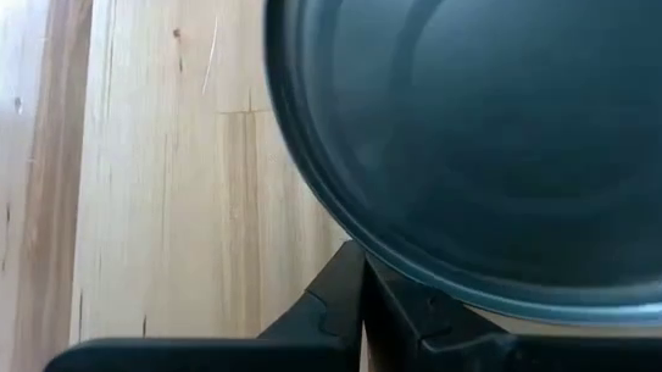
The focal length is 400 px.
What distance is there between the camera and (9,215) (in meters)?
0.118

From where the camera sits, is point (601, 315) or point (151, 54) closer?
point (601, 315)

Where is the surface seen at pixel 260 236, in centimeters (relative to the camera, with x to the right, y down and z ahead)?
(-2.0, 1.4, 11.0)

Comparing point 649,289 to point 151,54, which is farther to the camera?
point 151,54

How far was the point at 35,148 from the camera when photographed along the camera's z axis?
121 millimetres

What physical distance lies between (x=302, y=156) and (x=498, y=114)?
50 mm

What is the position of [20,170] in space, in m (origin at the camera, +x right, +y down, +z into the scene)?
(-0.096, -0.005, 0.120)

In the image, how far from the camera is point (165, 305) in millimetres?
109

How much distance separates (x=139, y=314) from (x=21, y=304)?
0.037m

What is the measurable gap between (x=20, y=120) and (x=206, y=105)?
0.061 m

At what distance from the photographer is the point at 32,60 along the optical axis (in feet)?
0.415

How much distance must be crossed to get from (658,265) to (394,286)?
6.3 cm

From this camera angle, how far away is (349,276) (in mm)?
81

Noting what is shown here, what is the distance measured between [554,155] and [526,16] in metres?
0.036

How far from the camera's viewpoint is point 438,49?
4.03 inches

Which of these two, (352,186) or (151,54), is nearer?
(352,186)

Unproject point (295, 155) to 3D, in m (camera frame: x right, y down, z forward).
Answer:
(-0.009, -0.008, 0.103)

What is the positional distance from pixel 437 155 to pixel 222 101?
0.064 meters

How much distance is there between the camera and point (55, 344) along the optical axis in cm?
11.0

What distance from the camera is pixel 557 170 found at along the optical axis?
9.4 centimetres

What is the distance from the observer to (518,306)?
0.089 metres
